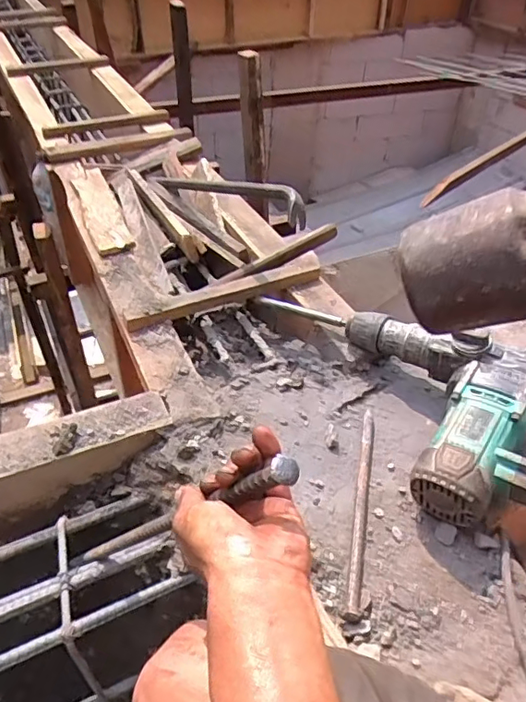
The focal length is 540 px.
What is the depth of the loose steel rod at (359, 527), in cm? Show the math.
Edges: (368, 409), (353, 618)
Actual size ≈ 24.0 cm
Apparent size = √((368 − 353)² + (618 − 409)²) = 210 px
Distance from the camera = focal length × actual size ÷ apparent size = 540 × 24.0 ÷ 210 = 61.7 cm
